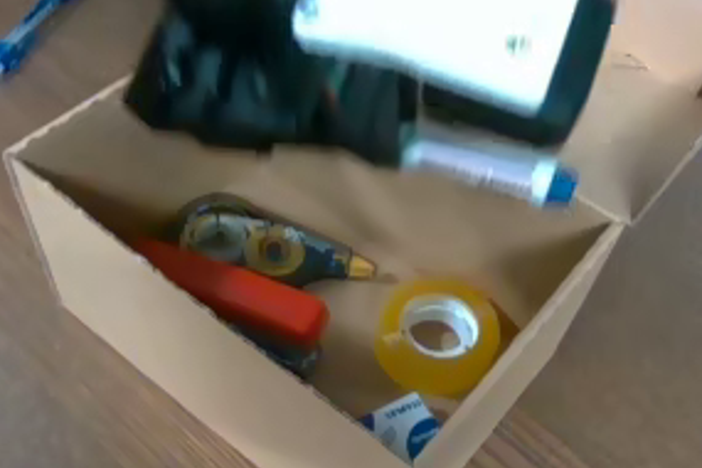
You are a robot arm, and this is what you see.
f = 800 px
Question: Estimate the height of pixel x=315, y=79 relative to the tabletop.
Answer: 17.8 cm.

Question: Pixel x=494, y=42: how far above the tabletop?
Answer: 20.3 cm.

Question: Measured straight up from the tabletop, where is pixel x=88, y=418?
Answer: 0.0 cm.

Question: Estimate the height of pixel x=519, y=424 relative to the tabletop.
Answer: 0.0 cm.

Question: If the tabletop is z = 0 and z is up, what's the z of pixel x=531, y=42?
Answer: 20.5 cm.

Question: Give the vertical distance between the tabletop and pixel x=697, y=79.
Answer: 8.4 cm.

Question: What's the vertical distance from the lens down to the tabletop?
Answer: 32.3 cm.

